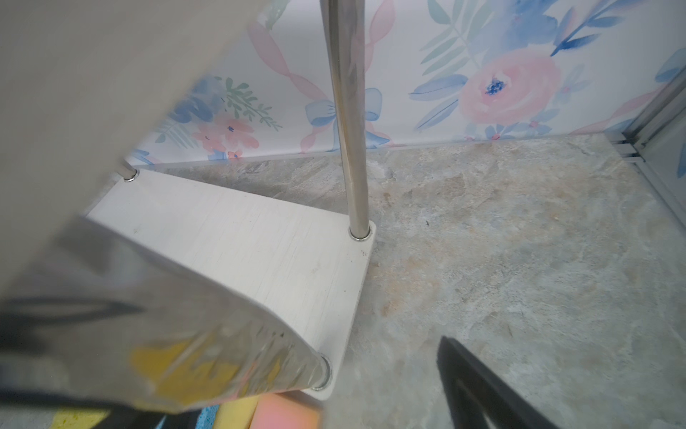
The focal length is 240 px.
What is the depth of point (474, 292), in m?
0.319
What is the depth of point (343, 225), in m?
0.330
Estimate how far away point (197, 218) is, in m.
0.387
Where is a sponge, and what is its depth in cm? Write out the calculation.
Location: (279, 413)
Opposite edges: (255, 411), (319, 411)
Size in the image = 319 - 255 = 64 px
Actual size ≈ 7.2 cm
Distance from the camera = focal length × actual size / size in the image = 240 × 7.2 / 64 = 27.0 cm
